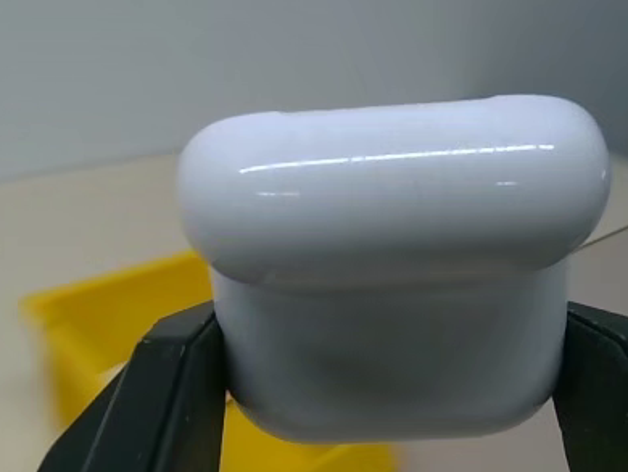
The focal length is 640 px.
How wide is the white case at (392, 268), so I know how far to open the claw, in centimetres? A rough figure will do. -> ~4 centimetres
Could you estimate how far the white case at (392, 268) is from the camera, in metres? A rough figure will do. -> ~0.07 metres
